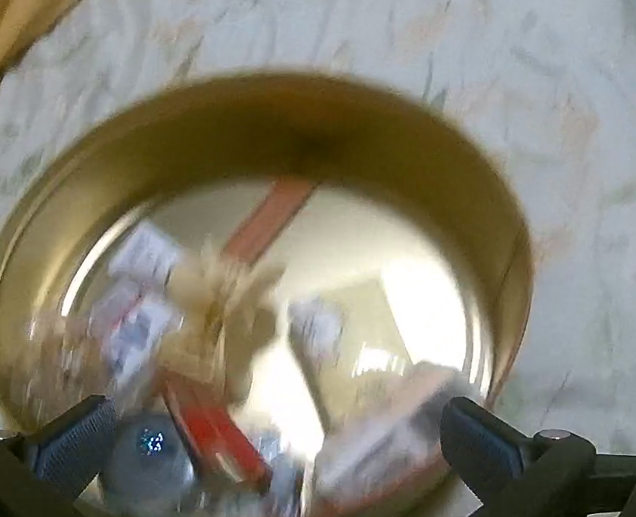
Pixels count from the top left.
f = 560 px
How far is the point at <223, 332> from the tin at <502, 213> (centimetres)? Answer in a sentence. The direct distance between the point at <223, 332> and the tin at <502, 213> works out to 16.4 cm.
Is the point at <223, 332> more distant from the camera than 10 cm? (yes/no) yes
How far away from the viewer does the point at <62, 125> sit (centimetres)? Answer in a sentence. By my estimate, the point at <62, 125> is 42.7 cm from the camera.
